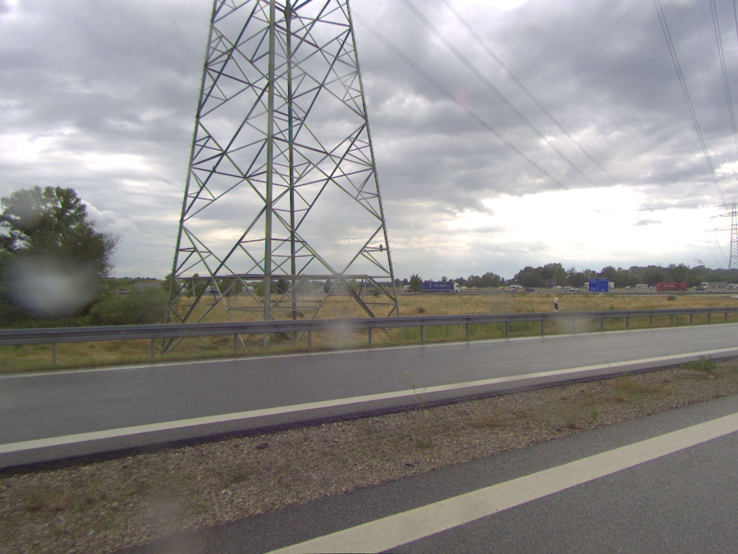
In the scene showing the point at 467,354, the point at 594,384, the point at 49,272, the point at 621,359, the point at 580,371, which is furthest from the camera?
the point at 49,272

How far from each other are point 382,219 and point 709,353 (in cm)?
1908

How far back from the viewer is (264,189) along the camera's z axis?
21182 millimetres

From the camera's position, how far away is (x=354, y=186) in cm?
2601

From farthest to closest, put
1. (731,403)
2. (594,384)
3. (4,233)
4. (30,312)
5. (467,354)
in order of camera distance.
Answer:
1. (4,233)
2. (30,312)
3. (467,354)
4. (594,384)
5. (731,403)

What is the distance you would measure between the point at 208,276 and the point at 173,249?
4.47 m

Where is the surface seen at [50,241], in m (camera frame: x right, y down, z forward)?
(-32.34, -3.49, 45.14)

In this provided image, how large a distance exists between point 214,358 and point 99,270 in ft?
142

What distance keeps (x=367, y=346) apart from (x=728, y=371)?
7.63 meters

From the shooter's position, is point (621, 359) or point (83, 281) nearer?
point (621, 359)

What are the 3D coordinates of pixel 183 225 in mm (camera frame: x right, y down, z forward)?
(-11106, -2987, 26948)

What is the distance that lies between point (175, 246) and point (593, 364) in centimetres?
2372

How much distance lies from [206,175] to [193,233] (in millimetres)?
4202

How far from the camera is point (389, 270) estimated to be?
2752 cm

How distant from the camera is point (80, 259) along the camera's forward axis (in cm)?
4227

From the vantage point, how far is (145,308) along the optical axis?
3962 centimetres

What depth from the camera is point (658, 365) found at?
915 cm

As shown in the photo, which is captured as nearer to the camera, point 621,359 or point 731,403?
point 731,403

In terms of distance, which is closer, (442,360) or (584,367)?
(584,367)

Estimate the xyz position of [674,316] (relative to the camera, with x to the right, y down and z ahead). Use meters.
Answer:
(16.30, 2.02, 24.78)

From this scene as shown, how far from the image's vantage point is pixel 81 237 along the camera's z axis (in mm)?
44379

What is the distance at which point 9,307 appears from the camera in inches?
1563

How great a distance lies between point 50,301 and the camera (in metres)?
40.4
